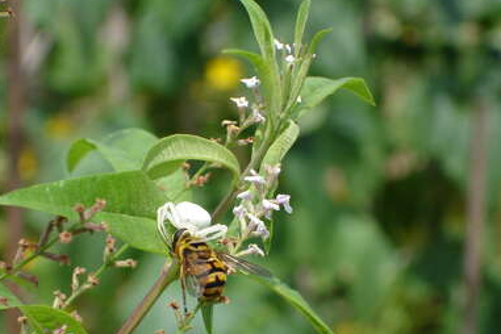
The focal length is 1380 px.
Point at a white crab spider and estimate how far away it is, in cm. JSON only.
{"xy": [188, 221], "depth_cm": 24.0}
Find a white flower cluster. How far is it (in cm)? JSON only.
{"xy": [259, 203], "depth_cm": 23.3}
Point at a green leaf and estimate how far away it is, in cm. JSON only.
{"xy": [117, 211], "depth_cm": 23.4}
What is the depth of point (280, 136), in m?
0.237
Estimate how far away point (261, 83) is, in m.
0.242
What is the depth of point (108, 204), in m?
0.232
